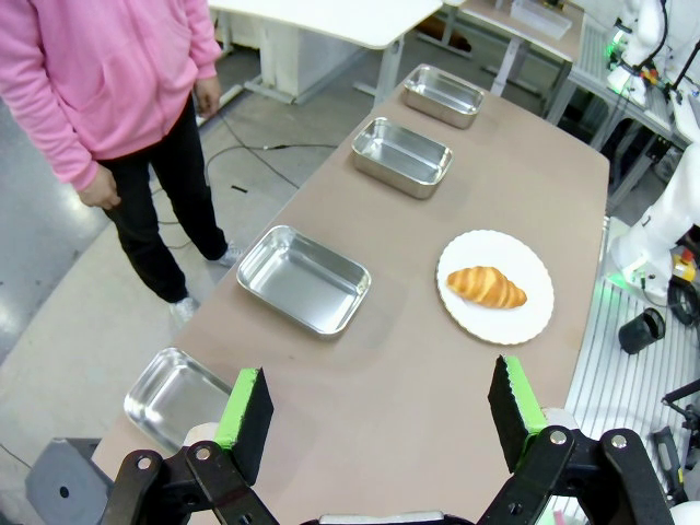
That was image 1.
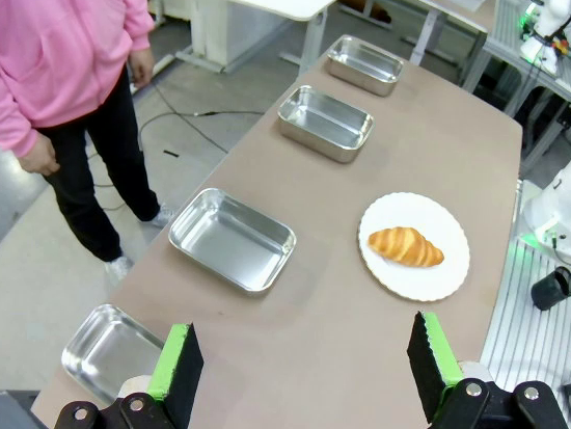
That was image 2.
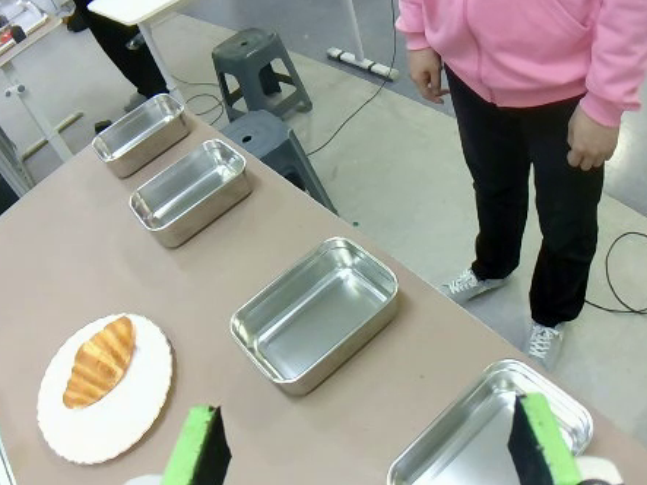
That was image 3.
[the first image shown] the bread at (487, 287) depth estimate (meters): 0.622
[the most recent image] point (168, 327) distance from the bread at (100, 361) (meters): 0.108
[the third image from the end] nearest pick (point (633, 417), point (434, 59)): point (633, 417)
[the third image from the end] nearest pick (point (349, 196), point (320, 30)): point (349, 196)
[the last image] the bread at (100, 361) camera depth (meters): 0.642
